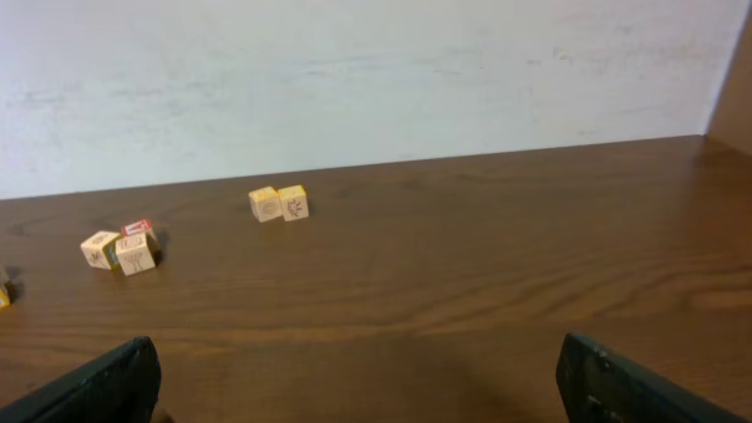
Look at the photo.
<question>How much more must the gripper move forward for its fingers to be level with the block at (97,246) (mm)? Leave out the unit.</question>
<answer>293</answer>
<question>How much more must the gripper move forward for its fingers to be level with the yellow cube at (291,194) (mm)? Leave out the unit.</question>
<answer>375</answer>
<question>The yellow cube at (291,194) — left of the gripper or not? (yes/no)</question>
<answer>yes</answer>
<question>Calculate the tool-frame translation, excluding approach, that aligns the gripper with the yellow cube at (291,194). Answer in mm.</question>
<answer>left 71; down 97</answer>
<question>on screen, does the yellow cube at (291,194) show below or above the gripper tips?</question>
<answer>above</answer>
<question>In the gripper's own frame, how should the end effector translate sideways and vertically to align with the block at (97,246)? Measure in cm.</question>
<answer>left 26.3; down 12.4</answer>
